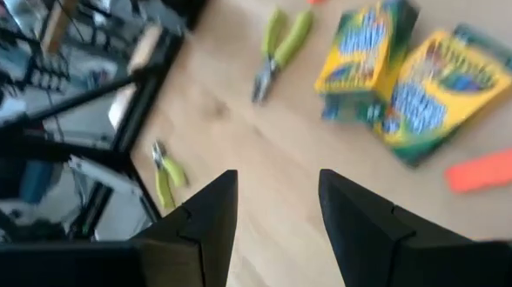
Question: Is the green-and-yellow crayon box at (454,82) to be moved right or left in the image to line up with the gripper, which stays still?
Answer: left

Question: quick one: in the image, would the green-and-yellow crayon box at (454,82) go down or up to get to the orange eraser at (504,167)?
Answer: down

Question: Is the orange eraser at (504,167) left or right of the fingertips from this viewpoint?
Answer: right

